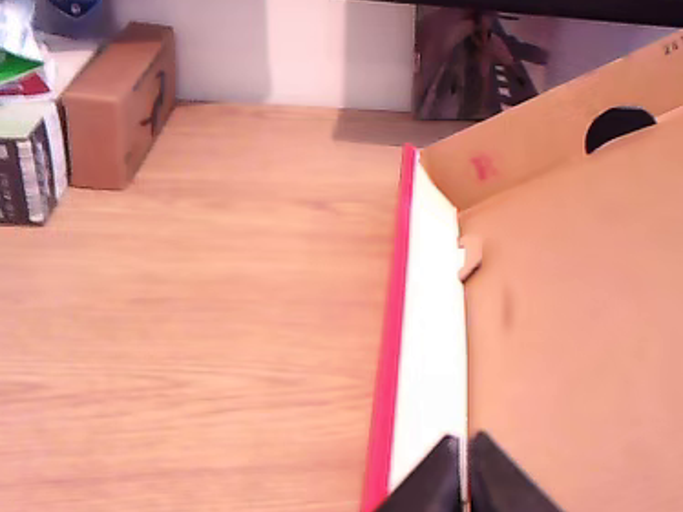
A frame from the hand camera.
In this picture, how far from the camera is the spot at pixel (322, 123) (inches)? 23.7
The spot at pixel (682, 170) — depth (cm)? 36.8
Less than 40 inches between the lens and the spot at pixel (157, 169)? yes
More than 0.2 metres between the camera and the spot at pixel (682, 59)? yes
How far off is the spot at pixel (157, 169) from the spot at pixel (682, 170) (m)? 0.308
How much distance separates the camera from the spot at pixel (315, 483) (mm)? 298
